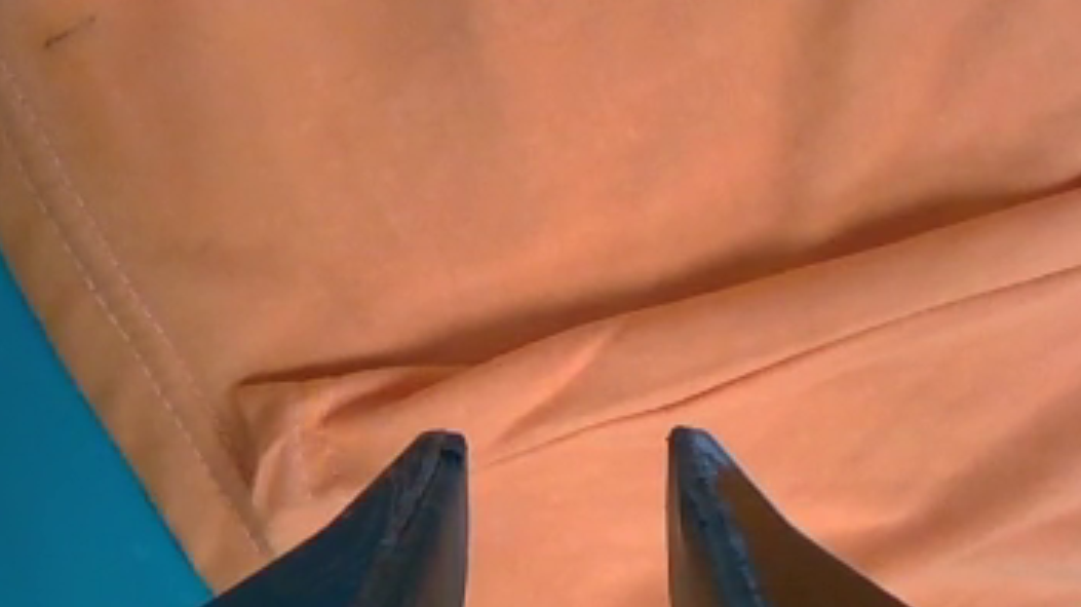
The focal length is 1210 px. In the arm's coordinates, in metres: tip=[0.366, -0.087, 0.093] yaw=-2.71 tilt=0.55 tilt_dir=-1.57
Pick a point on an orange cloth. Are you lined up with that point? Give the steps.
Orange cloth: pixel (903, 29)
Where the gripper would land: (466, 268)
Gap right in the picture ≈ 0.080 m
Gap up in the picture ≈ 0.040 m
Picture right, in the arm's axes = (cos(yaw), sin(yaw)) = (cos(-2.71), sin(-2.71)) = (-0.908, -0.418)
Picture up, in the arm's axes = (-sin(yaw), cos(yaw)) = (0.418, -0.908)
Move = gap right · picture right + gap up · picture up = 0.080 · (-0.908, -0.418) + 0.040 · (0.418, -0.908) = (-0.056, -0.070) m
Target = tip + move = (0.366, -0.087) + (-0.056, -0.070) = (0.310, -0.157) m
Length of the move = √((-0.056)² + (-0.070)²) = 0.090 m
Lined up (within 0.02 m)? 0.090 ≥ 0.02, so no
